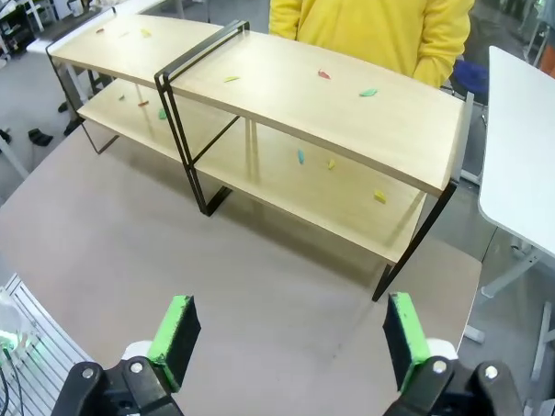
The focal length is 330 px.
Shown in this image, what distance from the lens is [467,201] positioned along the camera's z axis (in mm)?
1681

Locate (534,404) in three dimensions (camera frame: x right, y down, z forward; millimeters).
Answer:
(1263, 953, 1048)

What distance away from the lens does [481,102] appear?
1815 millimetres

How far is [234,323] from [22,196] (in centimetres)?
73.3

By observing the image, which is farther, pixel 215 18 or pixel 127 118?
pixel 215 18

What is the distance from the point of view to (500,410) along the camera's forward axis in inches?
2.67

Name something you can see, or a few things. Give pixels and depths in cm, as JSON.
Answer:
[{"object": "shelves", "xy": [349, 116], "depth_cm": 40.0}]

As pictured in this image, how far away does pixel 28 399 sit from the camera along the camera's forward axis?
56.9cm

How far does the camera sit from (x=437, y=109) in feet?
1.363

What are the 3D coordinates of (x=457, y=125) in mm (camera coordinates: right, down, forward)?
(246, -114, 399)

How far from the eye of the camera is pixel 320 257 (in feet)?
2.183

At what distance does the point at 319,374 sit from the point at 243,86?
486mm

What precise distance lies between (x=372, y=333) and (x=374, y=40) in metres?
0.631

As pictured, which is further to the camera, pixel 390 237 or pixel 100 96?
pixel 100 96

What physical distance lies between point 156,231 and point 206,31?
433 mm

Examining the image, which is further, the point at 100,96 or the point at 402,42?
the point at 100,96

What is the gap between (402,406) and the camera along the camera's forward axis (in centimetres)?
7.8

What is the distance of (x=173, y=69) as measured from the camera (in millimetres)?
442
